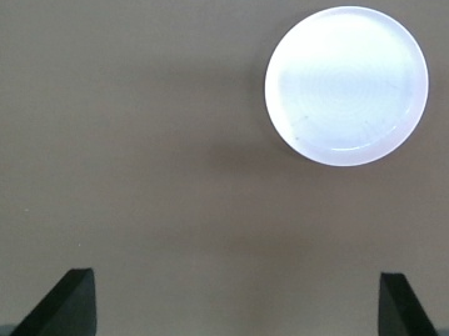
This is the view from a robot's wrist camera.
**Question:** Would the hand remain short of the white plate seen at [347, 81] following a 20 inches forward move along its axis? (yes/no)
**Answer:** no

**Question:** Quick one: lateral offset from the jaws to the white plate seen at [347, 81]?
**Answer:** right: 3.9 inches

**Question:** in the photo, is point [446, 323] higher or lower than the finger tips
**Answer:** lower

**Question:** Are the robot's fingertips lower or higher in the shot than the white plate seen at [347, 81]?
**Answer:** lower

